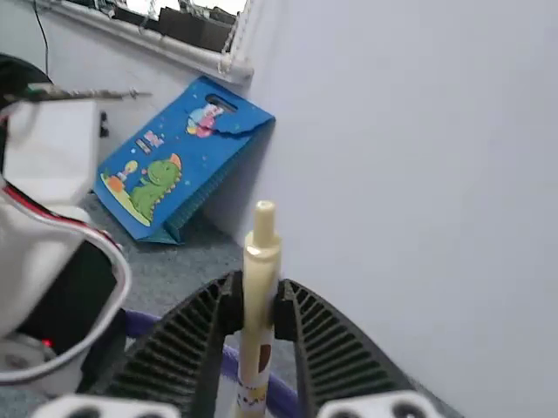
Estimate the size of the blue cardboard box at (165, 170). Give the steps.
Actual size ≈ 27.3 cm
Edges: (123, 227), (226, 90)
Size in the image = √((226 - 123)² + (227 - 90)²) = 171 px
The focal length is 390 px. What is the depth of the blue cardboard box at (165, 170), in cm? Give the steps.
Distance = focal length × actual size / size in the image = 390 × 27.3 / 171 = 62.3 cm
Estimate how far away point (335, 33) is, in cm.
52.2
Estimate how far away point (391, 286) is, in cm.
49.3
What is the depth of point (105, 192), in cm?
61.0
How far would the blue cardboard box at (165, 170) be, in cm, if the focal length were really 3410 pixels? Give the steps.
Distance = focal length × actual size / size in the image = 3410 × 27.3 / 171 = 544.4 cm
